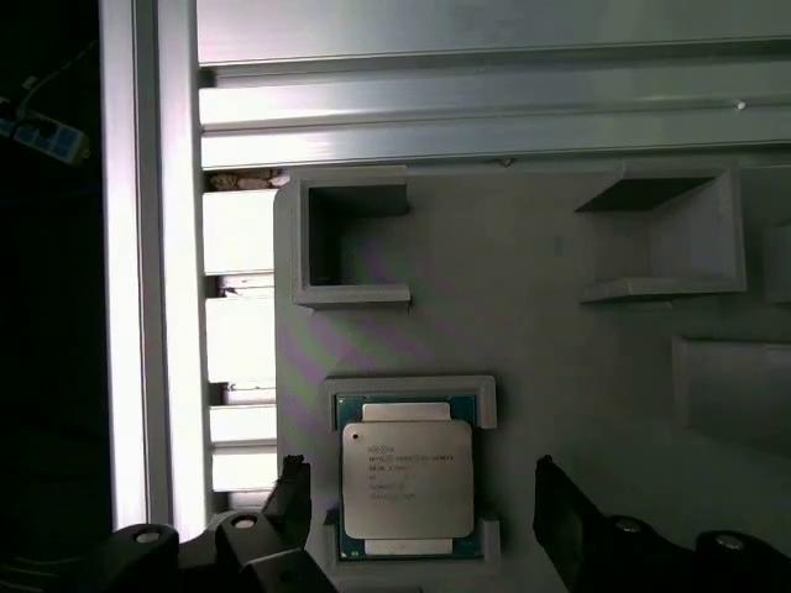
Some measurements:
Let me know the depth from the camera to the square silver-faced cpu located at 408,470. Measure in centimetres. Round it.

16 cm

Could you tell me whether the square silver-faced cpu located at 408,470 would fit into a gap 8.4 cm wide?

yes

